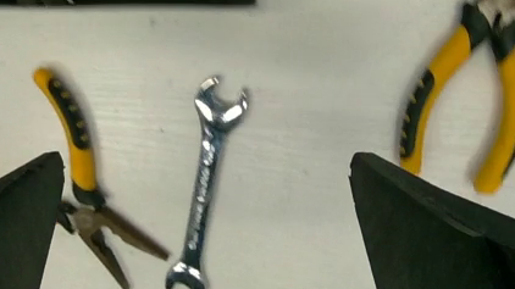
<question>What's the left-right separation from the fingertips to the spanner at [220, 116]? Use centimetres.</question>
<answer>0.8 centimeters right</answer>
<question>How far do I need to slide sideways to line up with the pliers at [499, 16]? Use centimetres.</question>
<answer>14.6 centimeters right</answer>
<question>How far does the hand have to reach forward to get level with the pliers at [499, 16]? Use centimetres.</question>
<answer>10.2 centimeters</answer>
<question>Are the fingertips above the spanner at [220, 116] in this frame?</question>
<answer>no</answer>
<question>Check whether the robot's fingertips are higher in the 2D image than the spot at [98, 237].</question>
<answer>yes</answer>
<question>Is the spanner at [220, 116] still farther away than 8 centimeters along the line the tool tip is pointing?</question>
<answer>yes</answer>
